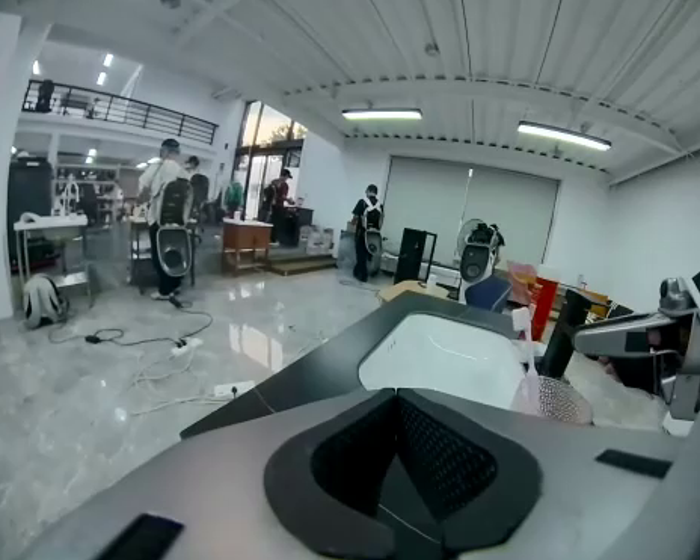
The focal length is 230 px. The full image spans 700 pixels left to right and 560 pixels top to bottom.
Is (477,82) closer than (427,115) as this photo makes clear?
Yes

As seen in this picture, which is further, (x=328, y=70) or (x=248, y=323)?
(x=328, y=70)

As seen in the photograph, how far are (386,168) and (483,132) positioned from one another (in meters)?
1.982

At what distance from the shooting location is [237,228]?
9.760 feet

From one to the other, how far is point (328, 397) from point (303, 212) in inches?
191.67

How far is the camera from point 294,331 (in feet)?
6.565

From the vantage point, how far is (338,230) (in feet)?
16.519

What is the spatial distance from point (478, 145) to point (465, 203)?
1.140 metres

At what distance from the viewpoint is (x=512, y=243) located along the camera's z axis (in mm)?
3525

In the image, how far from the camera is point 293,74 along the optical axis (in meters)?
2.500

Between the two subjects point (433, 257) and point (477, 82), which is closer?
point (477, 82)

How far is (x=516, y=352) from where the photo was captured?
398mm

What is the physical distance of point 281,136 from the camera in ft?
14.469

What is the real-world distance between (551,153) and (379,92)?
309.8cm

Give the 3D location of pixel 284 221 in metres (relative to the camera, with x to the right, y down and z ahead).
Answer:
(-1.337, -1.172, 4.546)

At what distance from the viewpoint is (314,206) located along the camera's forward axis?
202.03 inches

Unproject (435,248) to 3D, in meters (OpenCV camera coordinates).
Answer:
(1.672, -0.635, 4.254)
